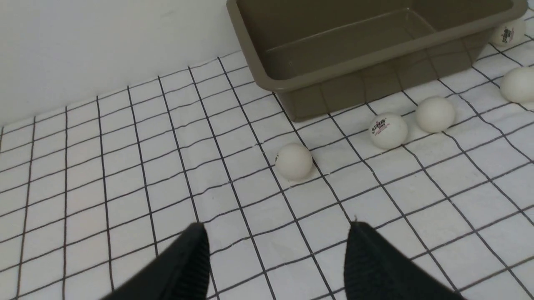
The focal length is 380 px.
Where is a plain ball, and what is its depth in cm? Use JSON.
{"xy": [293, 161], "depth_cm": 39.0}
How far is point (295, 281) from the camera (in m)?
0.34
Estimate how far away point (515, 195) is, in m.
0.36
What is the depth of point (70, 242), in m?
0.41
